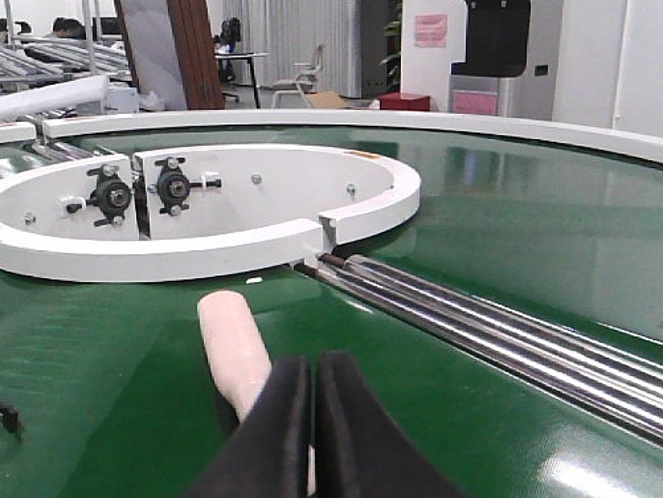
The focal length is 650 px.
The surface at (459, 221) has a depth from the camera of 89 centimeters.
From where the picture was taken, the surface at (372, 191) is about 105 centimeters away.
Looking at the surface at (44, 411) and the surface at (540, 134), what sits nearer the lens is the surface at (44, 411).
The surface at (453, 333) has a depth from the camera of 57 centimeters.
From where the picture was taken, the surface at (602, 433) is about 44 centimeters away.
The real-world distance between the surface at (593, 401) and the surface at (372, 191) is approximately 62 centimeters.
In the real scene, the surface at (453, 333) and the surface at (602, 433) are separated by 16 centimeters, point to point.
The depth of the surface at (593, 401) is 47 centimeters.
